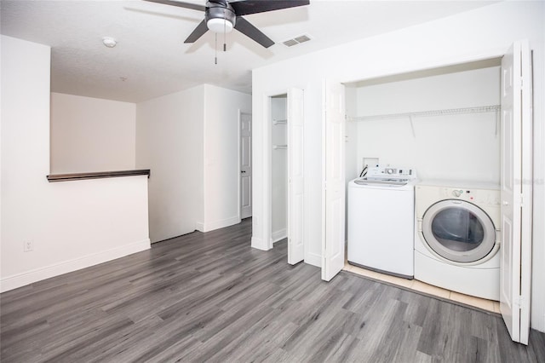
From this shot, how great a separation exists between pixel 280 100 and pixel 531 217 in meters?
3.21

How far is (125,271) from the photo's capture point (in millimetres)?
3129

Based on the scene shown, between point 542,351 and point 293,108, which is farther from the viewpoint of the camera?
point 293,108

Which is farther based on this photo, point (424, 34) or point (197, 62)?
point (197, 62)

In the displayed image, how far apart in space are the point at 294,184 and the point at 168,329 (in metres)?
1.94

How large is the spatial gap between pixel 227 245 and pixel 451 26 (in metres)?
3.54

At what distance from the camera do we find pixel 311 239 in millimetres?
3316

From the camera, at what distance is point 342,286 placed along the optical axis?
272 cm

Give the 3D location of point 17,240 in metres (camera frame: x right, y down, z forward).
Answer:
(-2.61, 0.61, 2.80)

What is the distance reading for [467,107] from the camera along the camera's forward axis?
2.98 metres

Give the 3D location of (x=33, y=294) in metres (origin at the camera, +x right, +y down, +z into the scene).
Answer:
(-2.30, 1.09, 2.64)

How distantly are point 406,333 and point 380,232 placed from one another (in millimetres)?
1085

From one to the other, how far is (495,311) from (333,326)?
1379 mm

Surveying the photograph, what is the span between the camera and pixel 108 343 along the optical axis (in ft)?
6.33

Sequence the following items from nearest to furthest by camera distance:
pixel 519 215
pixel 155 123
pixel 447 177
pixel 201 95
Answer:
pixel 519 215 → pixel 447 177 → pixel 201 95 → pixel 155 123

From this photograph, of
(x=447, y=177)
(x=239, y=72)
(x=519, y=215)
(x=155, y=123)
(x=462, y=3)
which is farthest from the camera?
(x=155, y=123)

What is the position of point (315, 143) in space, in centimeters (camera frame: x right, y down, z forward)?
(51, -45, 323)

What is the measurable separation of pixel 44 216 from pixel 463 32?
4429 mm

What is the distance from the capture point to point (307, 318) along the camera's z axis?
2.21 meters

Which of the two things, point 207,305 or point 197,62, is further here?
point 197,62

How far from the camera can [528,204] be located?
1.79 metres

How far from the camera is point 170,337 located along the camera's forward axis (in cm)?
199

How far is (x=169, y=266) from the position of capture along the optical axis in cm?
325
